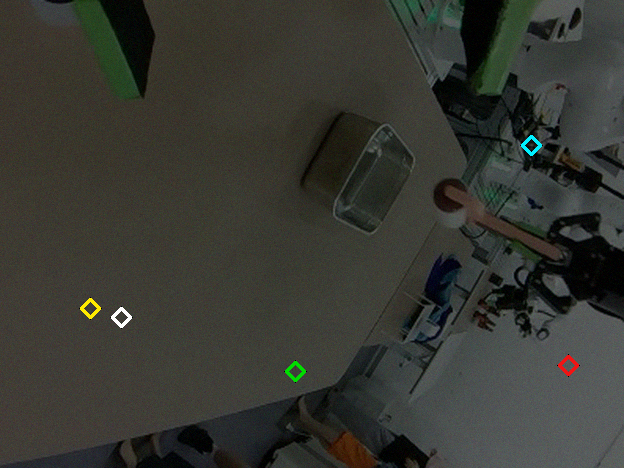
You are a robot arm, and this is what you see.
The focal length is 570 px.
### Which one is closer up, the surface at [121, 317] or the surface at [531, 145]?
the surface at [121, 317]

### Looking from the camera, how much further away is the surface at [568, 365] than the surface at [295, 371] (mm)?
approximately 3113 millimeters

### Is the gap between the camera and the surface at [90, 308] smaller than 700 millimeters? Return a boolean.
true

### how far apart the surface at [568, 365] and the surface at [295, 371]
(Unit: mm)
approximately 3810 millimeters

